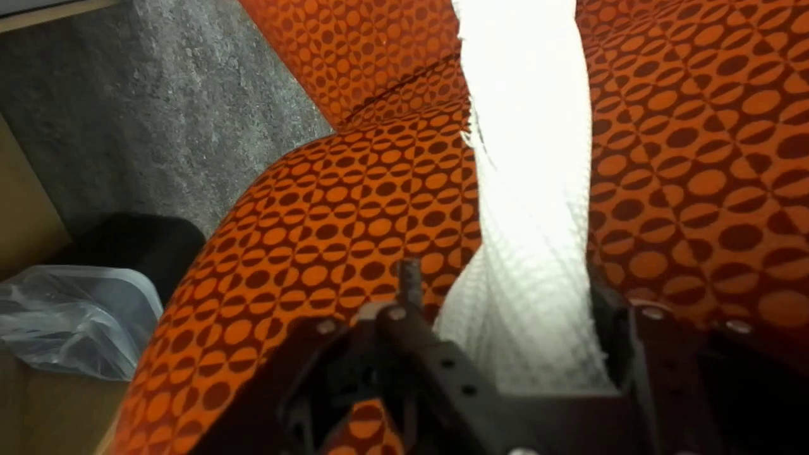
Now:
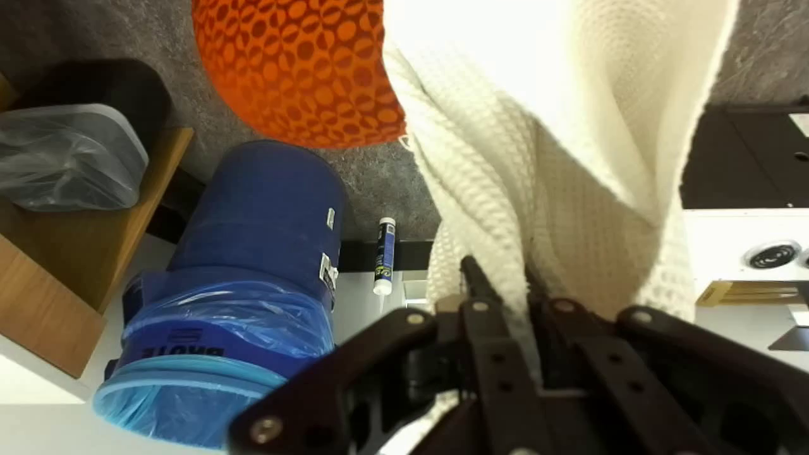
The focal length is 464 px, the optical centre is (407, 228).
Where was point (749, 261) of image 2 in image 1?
out of view
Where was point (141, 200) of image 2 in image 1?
hidden
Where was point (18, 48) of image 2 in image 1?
[80, 196]
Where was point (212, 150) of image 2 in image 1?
hidden
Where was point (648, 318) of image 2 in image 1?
on the gripper
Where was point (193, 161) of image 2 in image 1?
hidden
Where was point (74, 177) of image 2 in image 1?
[86, 337]
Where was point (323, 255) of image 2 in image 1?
out of view
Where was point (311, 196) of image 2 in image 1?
hidden
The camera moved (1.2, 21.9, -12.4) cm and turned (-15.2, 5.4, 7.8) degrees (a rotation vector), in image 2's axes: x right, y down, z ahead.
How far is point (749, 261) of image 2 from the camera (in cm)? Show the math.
Match in image 1: out of view, so can't triangulate
Estimated depth ≈ 122.7 cm
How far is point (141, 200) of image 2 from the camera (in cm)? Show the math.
Match in image 1: hidden, so can't triangulate
Estimated depth ≈ 128.5 cm
